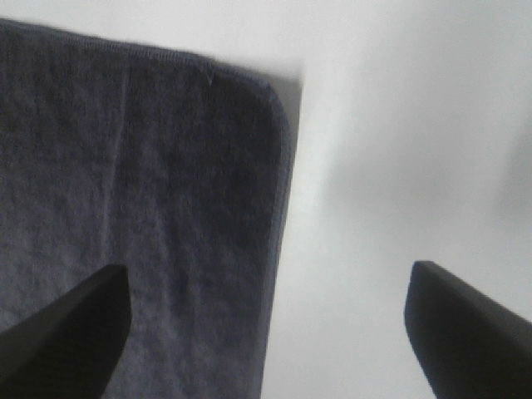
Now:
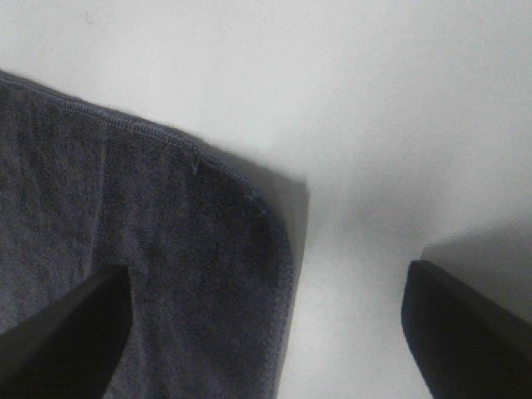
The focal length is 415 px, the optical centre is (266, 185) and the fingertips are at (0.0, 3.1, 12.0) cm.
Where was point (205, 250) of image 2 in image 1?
[219, 147]
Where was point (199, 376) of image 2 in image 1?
[215, 254]
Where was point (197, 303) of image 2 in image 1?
[213, 193]
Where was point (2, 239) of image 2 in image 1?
[14, 178]
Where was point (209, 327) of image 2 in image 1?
[224, 211]
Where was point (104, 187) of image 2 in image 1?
[126, 108]
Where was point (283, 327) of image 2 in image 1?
[284, 196]
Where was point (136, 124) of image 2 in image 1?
[155, 51]
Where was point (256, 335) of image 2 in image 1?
[263, 207]
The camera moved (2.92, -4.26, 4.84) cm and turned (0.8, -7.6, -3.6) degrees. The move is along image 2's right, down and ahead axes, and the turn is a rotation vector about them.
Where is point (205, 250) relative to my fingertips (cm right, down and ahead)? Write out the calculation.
In image 1: (219, 147)
Lens distortion: small
With the camera's turn undone = (219, 147) rotated by (-0.8, 7.6, 3.6) degrees = (277, 152)
Disparity in y = 152 − 250 = -98 px
Pixels from centre = 152 − 185 = -33 px
Depth = (focal length × move down − pixels from centre × move ahead) ÷ disparity = (415 × (-4.26) − (-33) × 4.84) ÷ (-98) = (-1767.9 − (-159.72)) ÷ (-98) = -1608.18 ÷ (-98) = 16.4 cm
Right of the camera = (x − centre x) × depth ÷ focal length = (205 − 266) × 16.4 ÷ 415 = -2.4 cm
Down from the camera = (y − centre y) × depth ÷ focal length = (250 − 185) × 16.4 ÷ 415 = 2.6 cm
Offset = (right, down, depth) − fingertips = (-2.4, 2.6, 16.4) − (0.0, 3.1, 12.0) = (-2.4, -0.5, 4.4) cm
Would closing now pinch that exact spot? no
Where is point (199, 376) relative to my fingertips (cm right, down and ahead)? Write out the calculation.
In image 1: (215, 254)
Lens distortion: small
With the camera's turn undone = (215, 254) rotated by (-0.8, 7.6, 3.6) degrees = (266, 258)
Disparity in y = 258 − 376 = -118 px
Pixels from centre = 258 − 185 = 73 px
Depth = (focal length × move down − pixels from centre × move ahead) ÷ disparity = (415 × (-4.26) − 73 × 4.84) ÷ (-118) = (-1767.9 − 353.32) ÷ (-118) = -2121.22 ÷ (-118) = 18.0 cm
Right of the camera = (x − centre x) × depth ÷ focal length = (199 − 266) × 18.0 ÷ 415 = -2.9 cm
Down from the camera = (y − centre y) × depth ÷ focal length = (376 − 185) × 18.0 ÷ 415 = 8.3 cm
Offset = (right, down, depth) − fingertips = (-2.9, 8.3, 18.0) − (0.0, 3.1, 12.0) = (-2.9, 5.2, 6.0) cm
Would closing now pinch that exact spot? no
